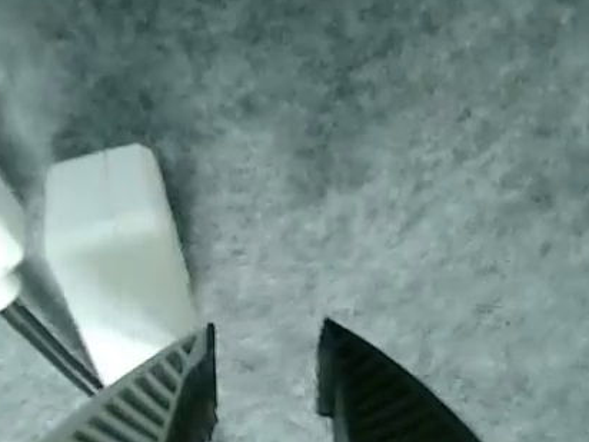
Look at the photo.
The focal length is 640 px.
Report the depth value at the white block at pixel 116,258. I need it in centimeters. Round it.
About 11 centimeters from the camera.
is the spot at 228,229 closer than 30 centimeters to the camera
Yes.
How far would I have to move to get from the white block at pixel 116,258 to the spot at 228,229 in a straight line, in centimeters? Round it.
About 4 centimeters apart.
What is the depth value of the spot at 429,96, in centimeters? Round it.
It's 14 centimeters away.
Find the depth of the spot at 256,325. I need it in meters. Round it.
Its depth is about 0.16 meters.
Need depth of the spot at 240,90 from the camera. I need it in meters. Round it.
Close to 0.13 meters.
